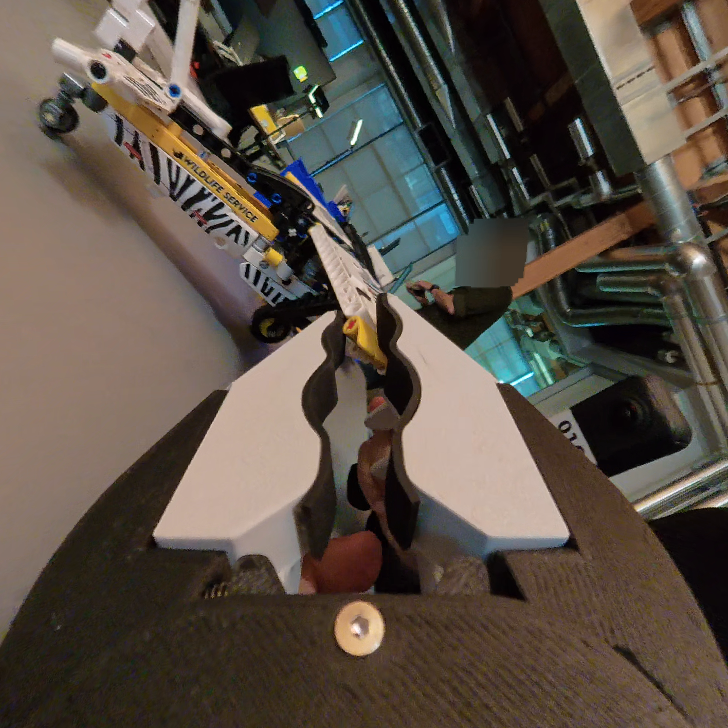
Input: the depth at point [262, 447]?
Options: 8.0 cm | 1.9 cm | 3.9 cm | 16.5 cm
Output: 8.0 cm
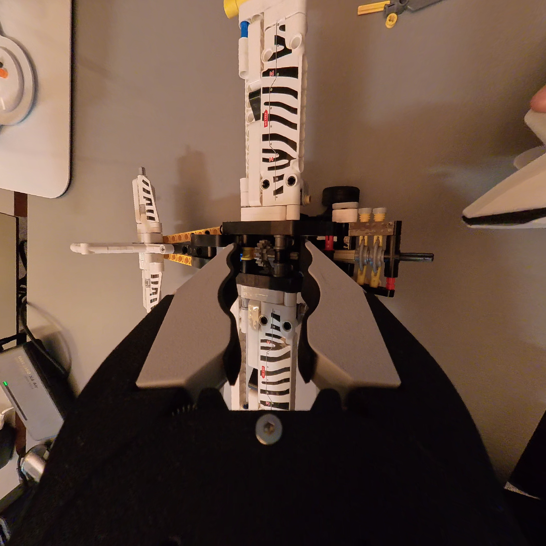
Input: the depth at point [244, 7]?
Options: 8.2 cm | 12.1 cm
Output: 12.1 cm
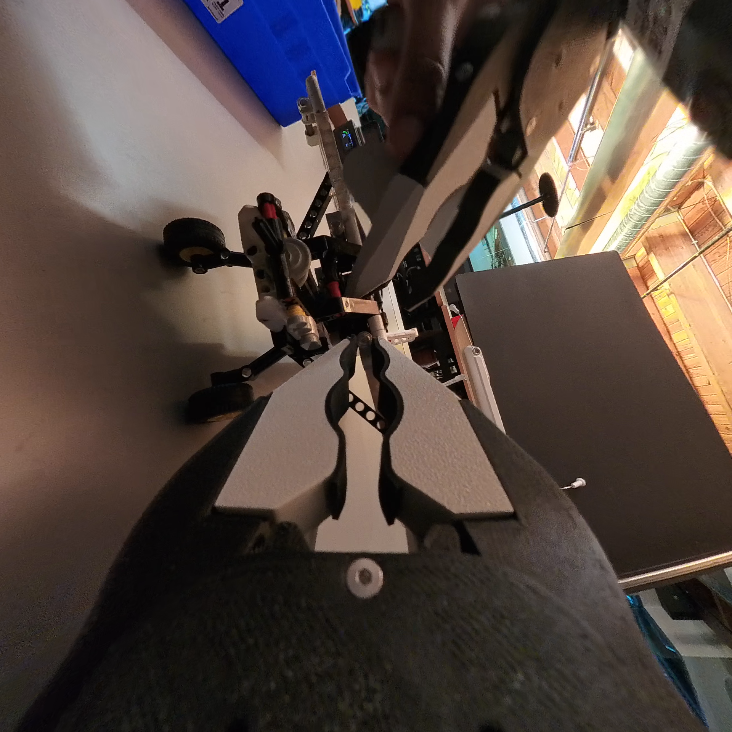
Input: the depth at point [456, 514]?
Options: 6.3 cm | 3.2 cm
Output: 6.3 cm
